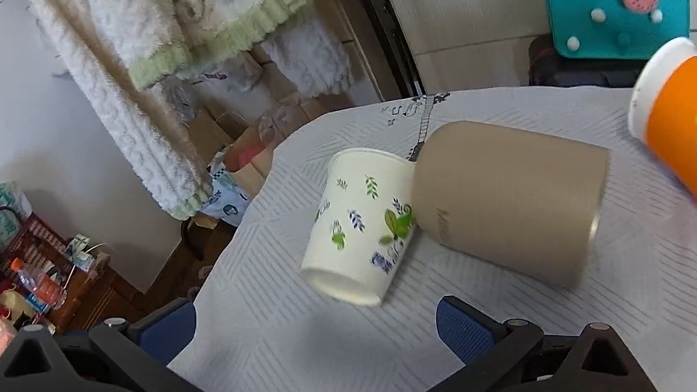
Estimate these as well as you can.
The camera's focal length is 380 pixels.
Question: length the white leaf-print cup please
(Unit: millimeters)
Answer: 95

Question: How wide must the gripper open to fit around the white leaf-print cup in millimeters?
Answer: 57

Question: Of the two, the tan tumbler and the white patterned cloth at 272,340, which is closest to the camera?
Answer: tan tumbler

